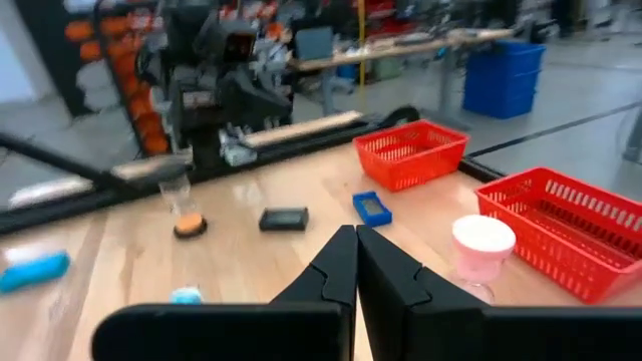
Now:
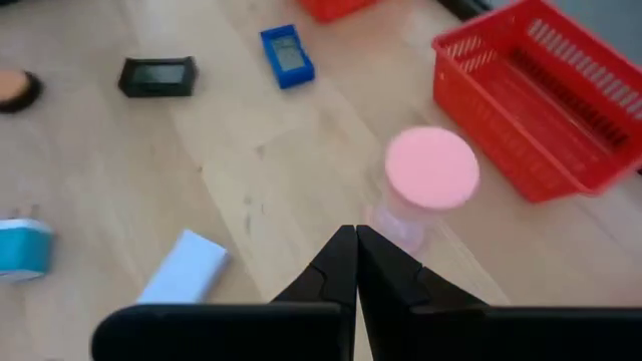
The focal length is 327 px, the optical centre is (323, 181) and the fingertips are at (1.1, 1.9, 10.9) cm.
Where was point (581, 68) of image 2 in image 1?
[592, 207]
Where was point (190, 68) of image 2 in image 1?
[305, 214]
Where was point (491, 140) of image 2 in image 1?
[535, 253]
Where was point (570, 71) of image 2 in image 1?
[585, 210]
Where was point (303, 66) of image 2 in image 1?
[383, 213]
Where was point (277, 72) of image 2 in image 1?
[365, 217]
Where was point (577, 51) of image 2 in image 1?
[584, 196]
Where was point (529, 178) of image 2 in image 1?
[575, 278]
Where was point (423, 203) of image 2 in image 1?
[481, 248]
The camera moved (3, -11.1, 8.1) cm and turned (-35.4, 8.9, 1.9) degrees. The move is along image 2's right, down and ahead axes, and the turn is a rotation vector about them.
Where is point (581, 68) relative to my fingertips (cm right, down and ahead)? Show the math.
Match in image 1: (592, 207)
Lens distortion: small
With the camera's turn undone = (592, 207) rotated by (35.4, -8.9, -1.9) degrees = (546, -14)
Disparity in y = -14 - 68 = -82 px
Pixels from centre = -14 - 181 = -195 px
Depth = (focal length * move down - pixels from centre * move ahead) / disparity = (327 * (-11.1) - (-195) * 8.1) / (-82) = (-3629.7 - (-1579.5)) / (-82) = -2050.2 / (-82) = 25.0 cm
Right of the camera ~ 20.0 cm
Down from the camera ~ -8.8 cm
From the fingertips = (right, down, depth) - fingertips = (20.0, -8.8, 25.0) - (1.1, 1.9, 10.9) = (18.9, -10.7, 14.1) cm
Between the fingers? no
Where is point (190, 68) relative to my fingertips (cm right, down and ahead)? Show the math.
Match in image 1: (305, 214)
Lens distortion: small
With the camera's turn undone = (305, 214) rotated by (35.4, -8.9, -1.9) degrees = (242, -6)
Disparity in y = -6 - 68 = -74 px
Pixels from centre = -6 - 181 = -187 px
Depth = (focal length * move down - pixels from centre * move ahead) / disparity = (327 * (-11.1) - (-187) * 8.1) / (-74) = (-3629.7 - (-1514.7)) / (-74) = -2115 / (-74) = 28.6 cm
Right of the camera = (x - centre x) * depth / focal length = (190 - 323) * 28.6 / 327 = -11.6 cm
Down from the camera = (y - centre y) * depth / focal length = (68 - 181) * 28.6 / 327 = -9.9 cm
From the fingertips = (right, down, depth) - fingertips = (-11.6, -9.9, 28.6) - (1.1, 1.9, 10.9) = (-12.7, -11.8, 17.7) cm
Between the fingers? no
